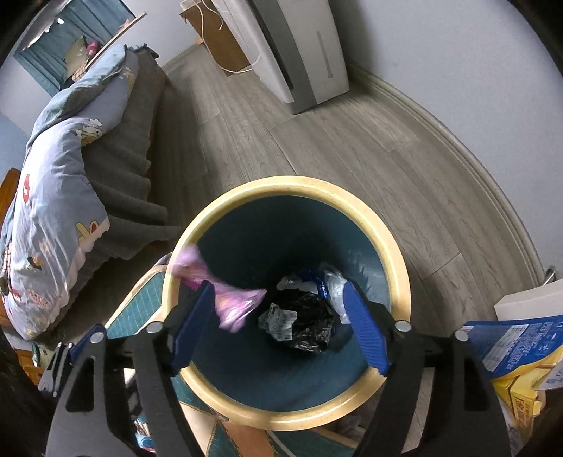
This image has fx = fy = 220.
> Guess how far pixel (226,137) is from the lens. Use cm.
It's roughly 71.1 centimetres from the lens.
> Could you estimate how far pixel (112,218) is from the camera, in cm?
It's roughly 40.0 centimetres from the lens.
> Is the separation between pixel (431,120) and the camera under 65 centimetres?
Yes.
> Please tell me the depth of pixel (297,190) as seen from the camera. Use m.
It's 0.216 metres away.
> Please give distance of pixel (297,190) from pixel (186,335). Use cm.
Approximately 17.4 centimetres.
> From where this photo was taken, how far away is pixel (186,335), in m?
About 0.072 metres from the camera.
